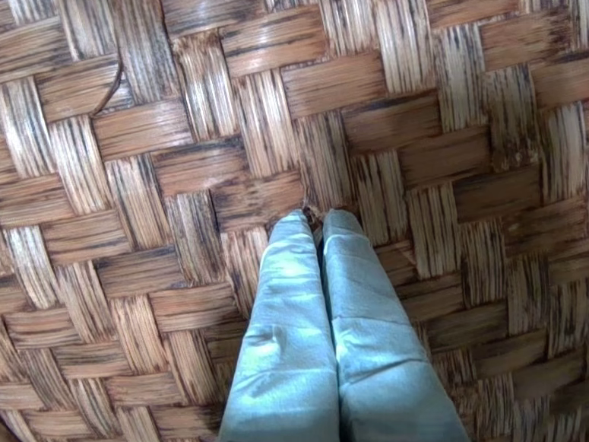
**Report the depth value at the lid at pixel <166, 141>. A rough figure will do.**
15 centimeters.

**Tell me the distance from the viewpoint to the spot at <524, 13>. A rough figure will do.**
15 centimeters.

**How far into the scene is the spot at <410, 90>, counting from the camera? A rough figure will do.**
16 centimeters.

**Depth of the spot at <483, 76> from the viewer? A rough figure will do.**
16 centimeters.

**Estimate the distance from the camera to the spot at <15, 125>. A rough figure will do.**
15 centimeters.

